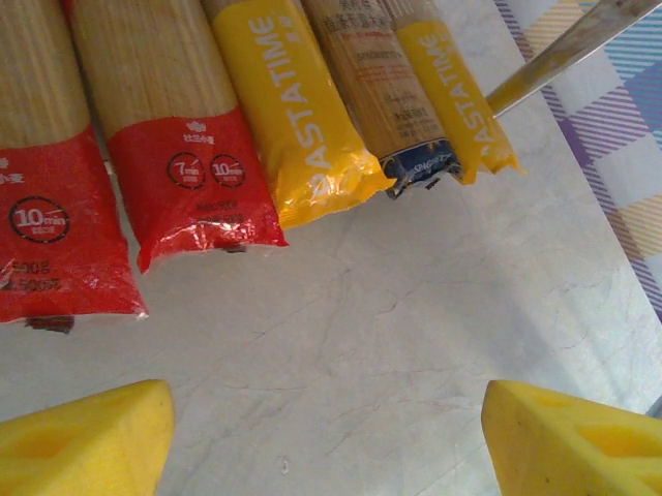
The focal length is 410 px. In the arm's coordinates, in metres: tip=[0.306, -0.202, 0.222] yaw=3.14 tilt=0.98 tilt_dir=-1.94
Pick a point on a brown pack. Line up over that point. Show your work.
Brown pack: at (419, 165)
Where the gripper would land: (176, 423)
Error right in the picture: about 0.135 m
Error up in the picture: about 0.177 m
Picture right, in the arm's axes = (cos(yaw), sin(yaw)) = (cos(3.14), sin(3.14)) = (-1.000, 0.002)
Picture up, in the arm's axes = (-sin(yaw), cos(yaw)) = (-0.002, -1.000)
Move = error right * picture right + error up * picture up = 0.135 * (-1.000, 0.002) + 0.177 * (-0.002, -1.000) = (-0.135, -0.177) m
Target = tip + move = (0.306, -0.202) + (-0.135, -0.177) = (0.171, -0.379) m
Distance to move = sqrt((-0.135)^2 + (-0.177)^2) = 0.223 m
Lined up before moving (within 0.02 m)? 0.223 >= 0.02, so no
